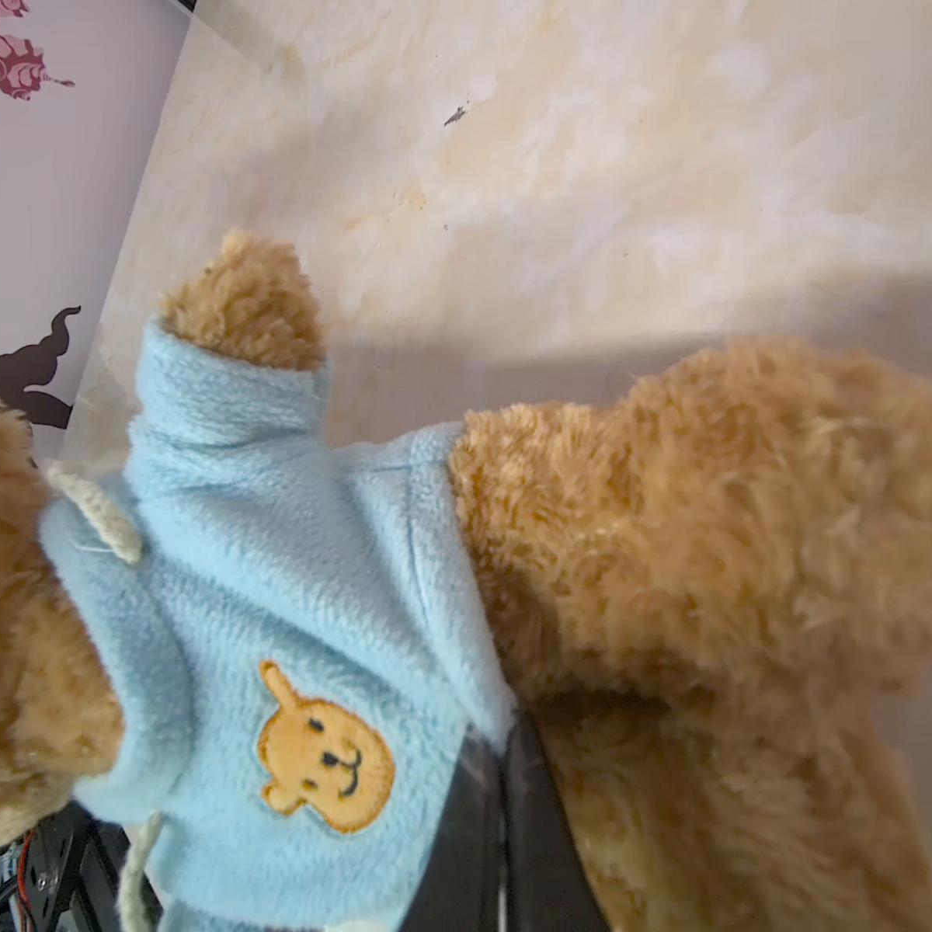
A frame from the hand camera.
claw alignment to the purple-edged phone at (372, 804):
not in view
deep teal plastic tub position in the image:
not in the image
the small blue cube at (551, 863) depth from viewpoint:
small blue cube not visible
